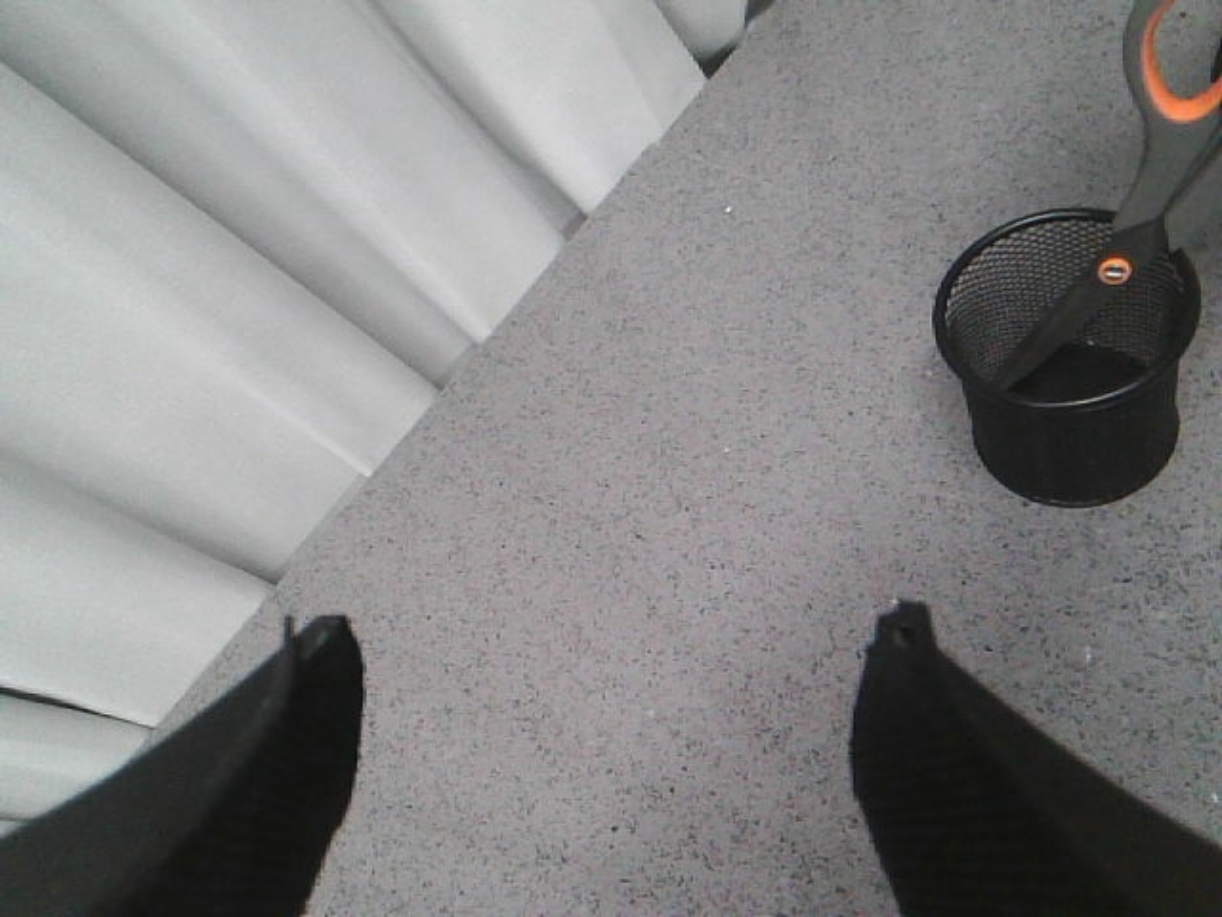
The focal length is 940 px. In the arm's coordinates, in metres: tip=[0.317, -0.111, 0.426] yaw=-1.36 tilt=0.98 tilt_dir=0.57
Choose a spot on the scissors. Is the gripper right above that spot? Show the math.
Scissors: pixel (1173, 199)
Going straight down, the gripper lands at: (967, 897)
Error right in the image ≈ 0.114 m
Error up in the image ≈ 0.194 m
Image right, in the arm's axes = (cos(yaw), sin(yaw)) = (cos(-1.36), sin(-1.36)) = (0.209, -0.978)
Image up, in the arm's axes = (-sin(yaw), cos(yaw)) = (0.978, 0.209)
Move = error right * image right + error up * image up = 0.114 * (0.209, -0.978) + 0.194 * (0.978, 0.209) = (0.214, -0.071) m
Target = tip + move = (0.317, -0.111) + (0.214, -0.071) = (0.531, -0.182) m
Distance to move = sqrt(0.214^2 + (-0.071)^2) = 0.225 m
Lined up (within 0.02 m)? 0.225 >= 0.02, so no
